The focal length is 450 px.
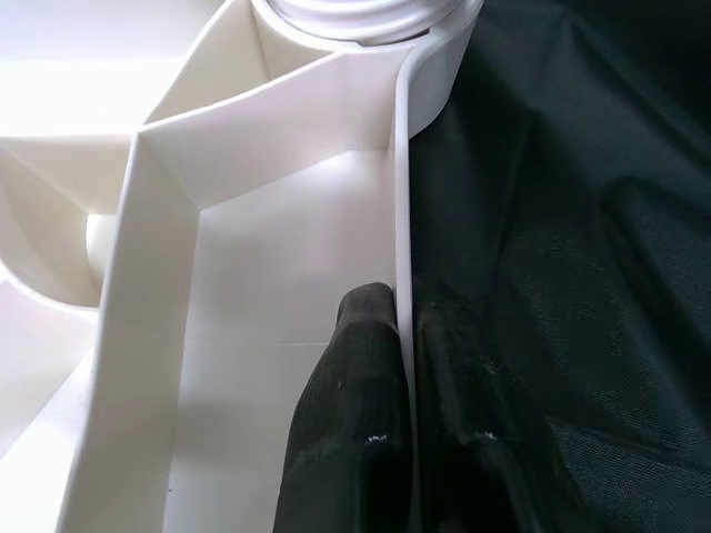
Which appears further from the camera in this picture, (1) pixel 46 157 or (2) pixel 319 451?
(1) pixel 46 157

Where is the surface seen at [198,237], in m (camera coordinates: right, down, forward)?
(-0.058, -0.010, 0.162)

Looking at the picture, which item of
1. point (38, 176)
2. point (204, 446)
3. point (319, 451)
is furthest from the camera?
point (38, 176)

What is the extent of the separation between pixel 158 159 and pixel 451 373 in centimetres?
12.4

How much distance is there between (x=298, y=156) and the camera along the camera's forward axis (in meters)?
0.161

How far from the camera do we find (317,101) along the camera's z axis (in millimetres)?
142

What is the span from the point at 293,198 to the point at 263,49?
0.174ft

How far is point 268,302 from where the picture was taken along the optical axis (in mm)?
144

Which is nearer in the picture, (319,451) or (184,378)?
(319,451)

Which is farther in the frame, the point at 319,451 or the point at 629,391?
the point at 629,391

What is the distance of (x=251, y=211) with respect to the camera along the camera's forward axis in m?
0.163

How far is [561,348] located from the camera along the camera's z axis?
0.132 m

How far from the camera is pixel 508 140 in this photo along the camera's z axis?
0.561 feet

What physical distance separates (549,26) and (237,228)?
6.37 inches

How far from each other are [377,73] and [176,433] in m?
0.120

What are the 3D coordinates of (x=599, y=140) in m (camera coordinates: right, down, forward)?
(0.091, -0.047, 0.169)

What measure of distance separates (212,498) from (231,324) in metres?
0.049

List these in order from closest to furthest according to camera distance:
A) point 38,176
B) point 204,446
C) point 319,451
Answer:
1. point 319,451
2. point 204,446
3. point 38,176

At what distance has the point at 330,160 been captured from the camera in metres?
0.166

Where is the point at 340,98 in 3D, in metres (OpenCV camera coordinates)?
(-0.006, -0.053, 0.142)

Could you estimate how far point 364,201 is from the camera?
156mm

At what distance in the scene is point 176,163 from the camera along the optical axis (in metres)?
0.149

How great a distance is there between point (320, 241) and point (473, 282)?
0.169ft
